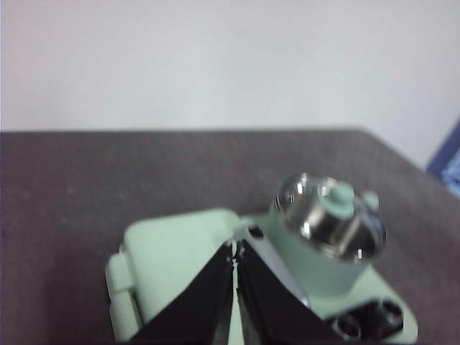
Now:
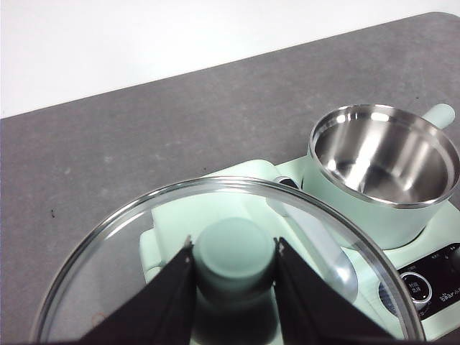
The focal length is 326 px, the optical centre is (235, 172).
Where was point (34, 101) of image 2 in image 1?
[2, 124]
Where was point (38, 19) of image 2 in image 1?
[37, 53]
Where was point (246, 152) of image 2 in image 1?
[206, 206]
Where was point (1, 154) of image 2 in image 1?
out of view
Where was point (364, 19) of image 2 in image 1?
[307, 120]
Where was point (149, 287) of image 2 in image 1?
on the gripper
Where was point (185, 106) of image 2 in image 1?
[152, 158]
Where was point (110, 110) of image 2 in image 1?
[78, 147]
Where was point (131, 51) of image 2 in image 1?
[113, 100]
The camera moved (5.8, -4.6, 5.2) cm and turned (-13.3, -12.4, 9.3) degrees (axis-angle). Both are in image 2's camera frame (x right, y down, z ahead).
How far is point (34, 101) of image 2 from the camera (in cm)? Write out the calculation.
In image 1: (2, 124)
Lens distortion: small
Corrected for the turn = (2, 124) rotated by (13.3, 12.4, -9.3) degrees = (78, 85)
Shift in x = 78 - 34 = 44 px
Pixels from centre = 78 - 235 = -157 px
Depth = (focal length * move right - pixels from centre * move ahead) / shift = (326 * 5.8 - (-157) * 5.2) / 44 = (1890.8 - (-816.4)) / 44 = 2707.2 / 44 = 61.5 cm
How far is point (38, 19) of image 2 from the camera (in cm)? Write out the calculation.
In image 1: (37, 53)
Lens distortion: small
Corrected for the turn = (37, 53) rotated by (13.3, 12.4, -9.3) degrees = (87, 7)
Shift in x = 87 - 38 = 49 px
Pixels from centre = 87 - 235 = -148 px
Depth = (focal length * move right - pixels from centre * move ahead) / shift = (326 * 5.8 - (-148) * 5.2) / 49 = (1890.8 - (-769.6)) / 49 = 2660.4 / 49 = 54.3 cm
